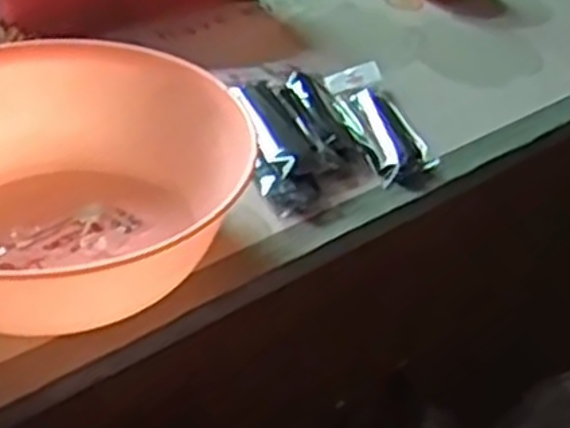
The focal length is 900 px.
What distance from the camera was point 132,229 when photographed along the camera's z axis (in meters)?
0.636

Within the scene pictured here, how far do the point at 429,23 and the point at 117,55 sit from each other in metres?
0.381

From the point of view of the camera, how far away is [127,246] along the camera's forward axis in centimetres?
62.3

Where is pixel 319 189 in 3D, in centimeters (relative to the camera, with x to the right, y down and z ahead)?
(2.6, -1.9, 67.6)

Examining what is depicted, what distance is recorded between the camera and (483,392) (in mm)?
870

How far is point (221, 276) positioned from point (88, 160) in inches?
5.33

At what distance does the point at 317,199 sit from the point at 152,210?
118mm

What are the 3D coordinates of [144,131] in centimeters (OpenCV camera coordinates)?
(-9.9, -6.0, 65.0)

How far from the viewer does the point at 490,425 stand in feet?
2.861

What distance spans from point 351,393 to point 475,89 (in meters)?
0.308

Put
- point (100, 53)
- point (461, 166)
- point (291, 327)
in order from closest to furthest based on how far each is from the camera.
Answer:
1. point (100, 53)
2. point (461, 166)
3. point (291, 327)

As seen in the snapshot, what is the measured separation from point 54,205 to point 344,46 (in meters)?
0.344

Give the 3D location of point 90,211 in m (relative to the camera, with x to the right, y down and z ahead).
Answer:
(-0.132, -0.003, 0.641)

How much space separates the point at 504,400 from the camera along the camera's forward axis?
870 mm

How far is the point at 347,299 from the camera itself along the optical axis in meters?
0.817

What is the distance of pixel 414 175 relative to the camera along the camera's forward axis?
700mm

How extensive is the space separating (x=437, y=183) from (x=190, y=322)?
231 mm

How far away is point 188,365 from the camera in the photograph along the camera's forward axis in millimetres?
699

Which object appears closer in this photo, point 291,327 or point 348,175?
point 348,175

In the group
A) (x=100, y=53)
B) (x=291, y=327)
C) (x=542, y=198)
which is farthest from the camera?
(x=542, y=198)

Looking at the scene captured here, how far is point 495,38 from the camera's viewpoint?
2.902 ft

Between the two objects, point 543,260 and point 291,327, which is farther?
point 543,260

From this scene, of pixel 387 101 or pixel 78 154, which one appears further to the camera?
pixel 387 101
